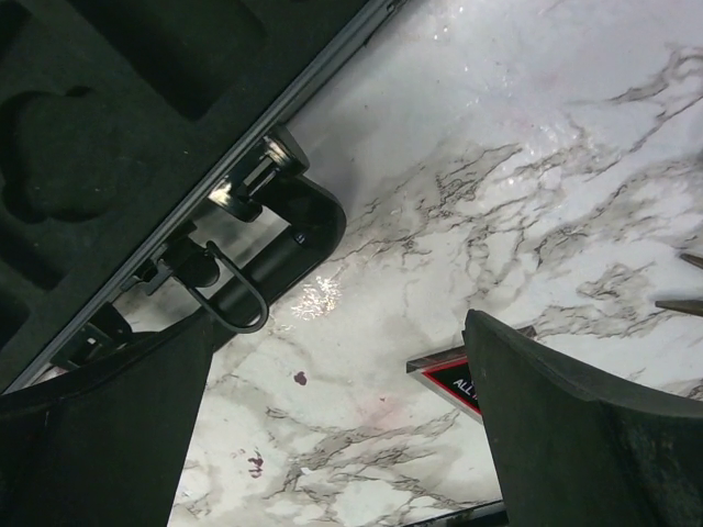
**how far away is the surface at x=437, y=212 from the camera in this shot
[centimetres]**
20.7

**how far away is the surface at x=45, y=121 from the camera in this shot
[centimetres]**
17.2

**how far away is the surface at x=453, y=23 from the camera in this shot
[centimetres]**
17.4

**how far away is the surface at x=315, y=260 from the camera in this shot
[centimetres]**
20.4

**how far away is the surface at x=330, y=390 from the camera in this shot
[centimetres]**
25.6

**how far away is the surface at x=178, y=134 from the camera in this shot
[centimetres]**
14.9

